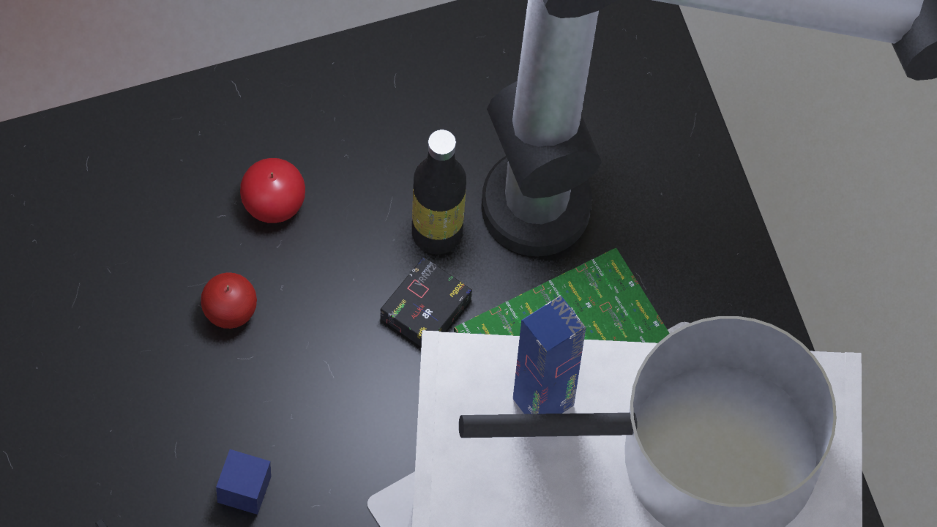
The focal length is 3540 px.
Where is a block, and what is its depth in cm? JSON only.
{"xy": [243, 481], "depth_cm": 394.9}
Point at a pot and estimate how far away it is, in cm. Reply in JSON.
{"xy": [711, 425], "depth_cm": 352.6}
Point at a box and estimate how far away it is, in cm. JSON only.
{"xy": [425, 301], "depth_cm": 407.0}
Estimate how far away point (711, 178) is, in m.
4.181
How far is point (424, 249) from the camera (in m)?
4.125
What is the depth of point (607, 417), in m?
3.402
